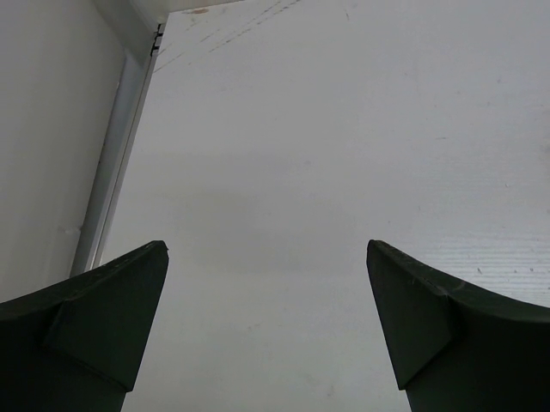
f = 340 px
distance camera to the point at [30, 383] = 0.070m
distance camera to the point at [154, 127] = 0.472m
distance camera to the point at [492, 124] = 0.362m
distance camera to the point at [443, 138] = 0.369m
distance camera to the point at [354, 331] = 0.317m
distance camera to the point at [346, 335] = 0.318m
